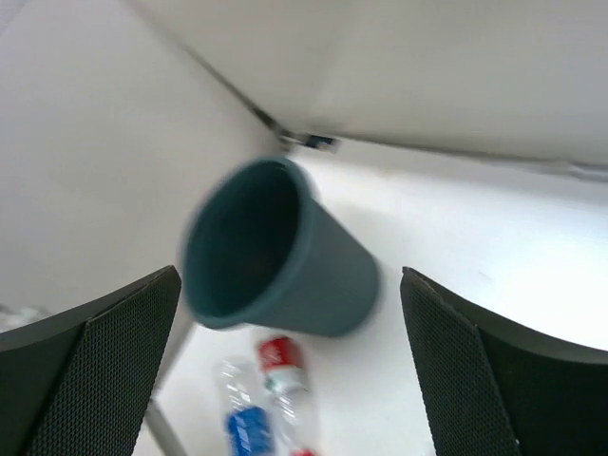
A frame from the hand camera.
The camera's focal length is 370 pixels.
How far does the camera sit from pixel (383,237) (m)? 0.631 m
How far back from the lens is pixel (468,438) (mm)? 88 mm
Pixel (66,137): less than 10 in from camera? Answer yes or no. No
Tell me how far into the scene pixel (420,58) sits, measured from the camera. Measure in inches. 17.8 in
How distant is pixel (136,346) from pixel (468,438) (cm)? 9.6 cm
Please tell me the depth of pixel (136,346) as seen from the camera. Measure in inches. 4.5 in
